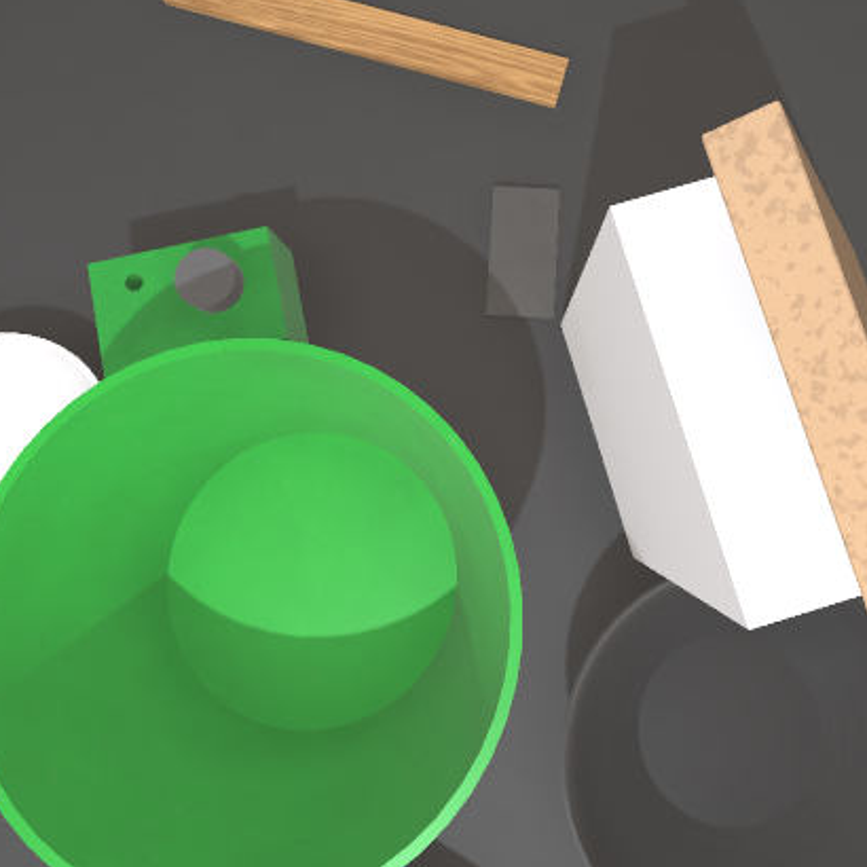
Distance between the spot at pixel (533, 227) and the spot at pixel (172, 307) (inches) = 6.9
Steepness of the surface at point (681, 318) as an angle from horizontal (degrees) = 0
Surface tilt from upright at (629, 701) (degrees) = 52
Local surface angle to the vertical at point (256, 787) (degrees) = 14
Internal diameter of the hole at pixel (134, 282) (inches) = 0.3
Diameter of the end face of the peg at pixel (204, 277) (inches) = 1.0
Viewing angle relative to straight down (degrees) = 6
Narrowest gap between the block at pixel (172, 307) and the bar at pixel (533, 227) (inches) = 3.5
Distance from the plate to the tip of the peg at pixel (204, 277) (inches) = 0.5
